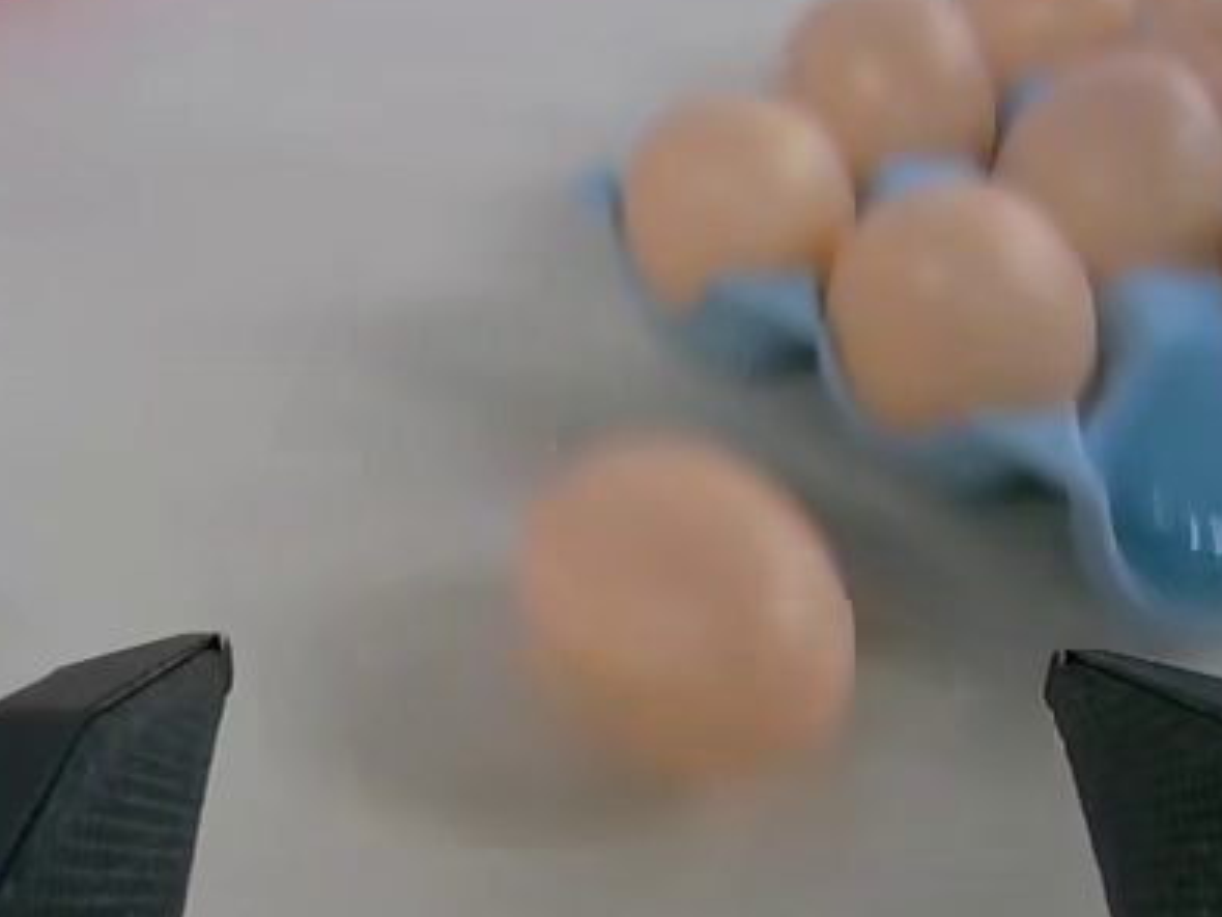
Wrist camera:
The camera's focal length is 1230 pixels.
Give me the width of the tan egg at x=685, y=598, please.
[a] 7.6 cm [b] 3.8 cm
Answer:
b
